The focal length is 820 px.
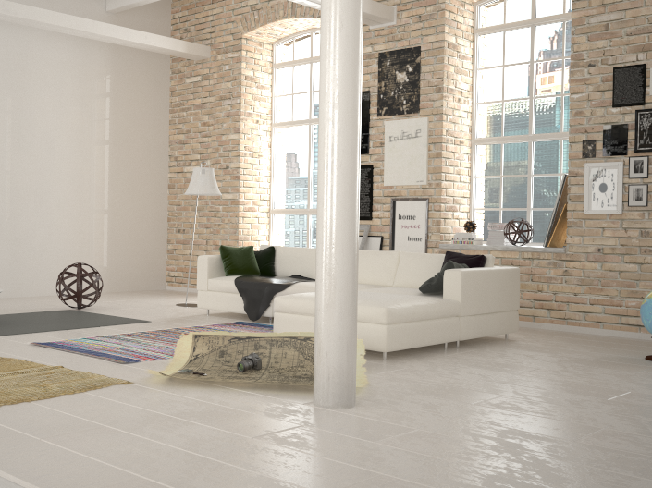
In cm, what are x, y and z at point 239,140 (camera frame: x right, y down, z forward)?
(-123, -147, 1166)

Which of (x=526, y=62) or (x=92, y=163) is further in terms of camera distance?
(x=92, y=163)

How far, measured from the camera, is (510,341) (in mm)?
7841

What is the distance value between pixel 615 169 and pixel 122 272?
6.86 metres

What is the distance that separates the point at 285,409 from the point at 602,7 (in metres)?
5.94

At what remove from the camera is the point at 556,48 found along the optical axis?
960cm

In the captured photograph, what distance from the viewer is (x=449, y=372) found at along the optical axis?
6.03 metres

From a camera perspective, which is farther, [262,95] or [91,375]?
[262,95]

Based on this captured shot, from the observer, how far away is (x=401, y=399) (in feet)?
16.3

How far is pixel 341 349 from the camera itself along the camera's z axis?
15.2 ft

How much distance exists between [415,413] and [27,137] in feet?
25.8

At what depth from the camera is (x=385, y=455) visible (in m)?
3.75

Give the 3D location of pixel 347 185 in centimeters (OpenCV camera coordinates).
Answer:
(11, -33, 463)

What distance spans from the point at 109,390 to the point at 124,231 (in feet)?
24.3

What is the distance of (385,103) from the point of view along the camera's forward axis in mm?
10148

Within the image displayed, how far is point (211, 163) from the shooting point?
12035 mm

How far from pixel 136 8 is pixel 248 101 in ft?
7.47

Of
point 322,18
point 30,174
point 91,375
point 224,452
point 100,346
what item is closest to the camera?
point 224,452

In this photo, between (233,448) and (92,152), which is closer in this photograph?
(233,448)

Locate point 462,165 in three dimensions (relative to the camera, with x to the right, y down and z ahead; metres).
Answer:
(1.59, -0.93, 10.05)

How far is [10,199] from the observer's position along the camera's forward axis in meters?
10.5

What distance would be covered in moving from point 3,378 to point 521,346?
4501mm

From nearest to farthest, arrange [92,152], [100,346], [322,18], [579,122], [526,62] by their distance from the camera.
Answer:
1. [322,18]
2. [100,346]
3. [579,122]
4. [526,62]
5. [92,152]
